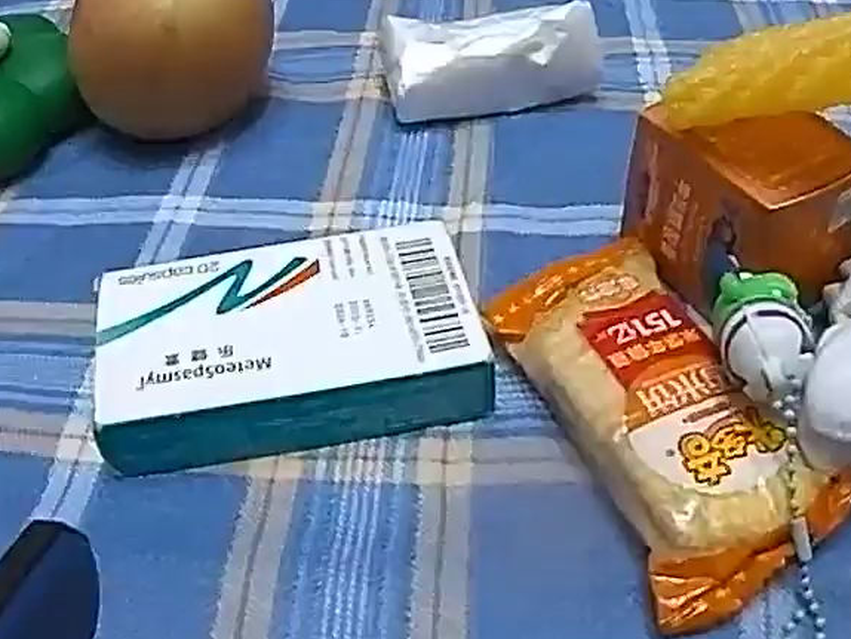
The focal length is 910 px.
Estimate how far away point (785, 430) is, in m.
0.177
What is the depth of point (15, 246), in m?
0.248
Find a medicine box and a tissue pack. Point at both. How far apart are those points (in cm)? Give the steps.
Medicine box: pixel (295, 350), depth ≈ 19.6 cm
Tissue pack: pixel (491, 58), depth ≈ 29.1 cm
Difference across the image ≈ 9.7 cm
Depth difference = 29.1 - 19.6 = 9.5 cm
Straight-line distance = sqrt(difference across the image^2 + depth difference^2) = sqrt(9.7^2 + 9.5^2) = 13.6 cm
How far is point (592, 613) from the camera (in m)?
0.170
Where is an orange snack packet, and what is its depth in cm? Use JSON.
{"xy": [673, 432], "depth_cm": 17.9}
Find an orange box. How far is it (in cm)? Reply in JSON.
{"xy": [755, 187], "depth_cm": 20.5}
